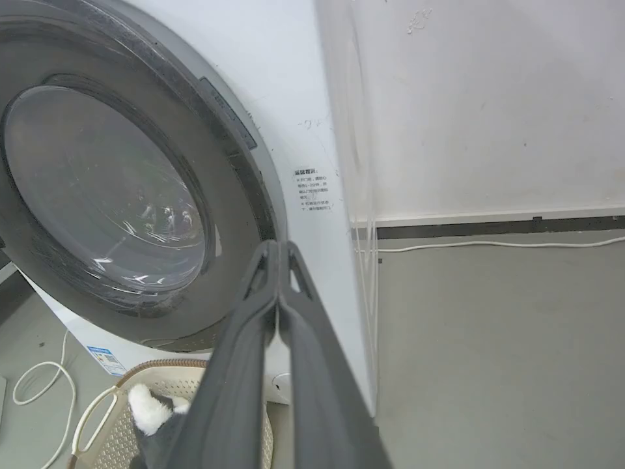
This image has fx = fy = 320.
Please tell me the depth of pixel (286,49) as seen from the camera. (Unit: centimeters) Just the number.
24.7

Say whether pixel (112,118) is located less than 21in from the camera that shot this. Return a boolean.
true

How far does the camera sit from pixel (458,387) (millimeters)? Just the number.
620

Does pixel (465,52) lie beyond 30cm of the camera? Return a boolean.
true

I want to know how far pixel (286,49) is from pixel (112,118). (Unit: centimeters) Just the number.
22.5

